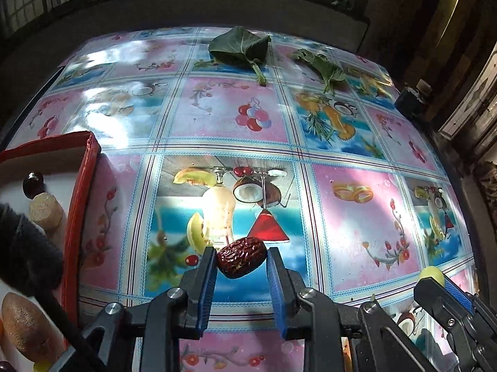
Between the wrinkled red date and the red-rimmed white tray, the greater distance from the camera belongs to the red-rimmed white tray.
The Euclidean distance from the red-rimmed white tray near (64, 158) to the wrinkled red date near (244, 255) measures 0.210 meters.
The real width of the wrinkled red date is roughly 0.020 meters.
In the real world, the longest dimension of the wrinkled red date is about 0.029 meters.
